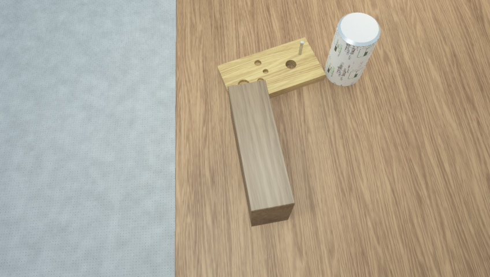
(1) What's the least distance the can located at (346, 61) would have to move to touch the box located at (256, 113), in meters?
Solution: 0.14
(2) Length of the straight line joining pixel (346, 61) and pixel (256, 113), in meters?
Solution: 0.19
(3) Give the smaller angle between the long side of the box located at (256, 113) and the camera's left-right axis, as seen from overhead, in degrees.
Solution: 80
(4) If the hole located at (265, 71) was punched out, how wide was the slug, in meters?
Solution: 0.01
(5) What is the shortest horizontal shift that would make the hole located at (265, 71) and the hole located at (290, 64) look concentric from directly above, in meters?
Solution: 0.05
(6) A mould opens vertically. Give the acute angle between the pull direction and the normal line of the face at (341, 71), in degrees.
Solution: 90
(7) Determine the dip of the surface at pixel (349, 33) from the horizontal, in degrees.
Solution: 0
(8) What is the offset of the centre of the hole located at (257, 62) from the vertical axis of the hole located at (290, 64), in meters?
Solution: 0.06
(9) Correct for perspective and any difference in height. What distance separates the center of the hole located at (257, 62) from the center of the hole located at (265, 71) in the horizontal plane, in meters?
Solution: 0.02
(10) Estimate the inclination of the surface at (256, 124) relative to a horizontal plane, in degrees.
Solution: 0
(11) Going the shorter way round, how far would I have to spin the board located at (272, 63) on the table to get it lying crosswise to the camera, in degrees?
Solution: 21
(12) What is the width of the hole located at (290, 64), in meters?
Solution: 0.02
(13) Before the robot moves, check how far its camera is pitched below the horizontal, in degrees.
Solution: 66
